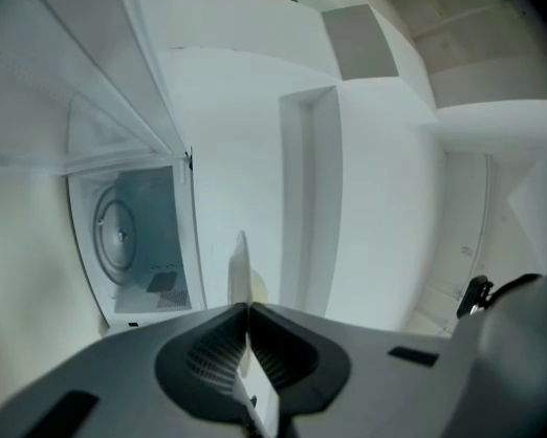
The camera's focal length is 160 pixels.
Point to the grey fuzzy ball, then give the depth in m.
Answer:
I can't tell, because I don't see any grey fuzzy ball.
The spot at pixel (167, 246) is how far from the camera? Use m. Answer in a sentence.
Answer:
The spot at pixel (167, 246) is at a depth of 0.422 metres.
Is the round turntable more distant from the camera than 0.47 metres? Return a boolean.
Answer:
false
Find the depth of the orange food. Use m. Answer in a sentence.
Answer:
I can't find the orange food in this picture.
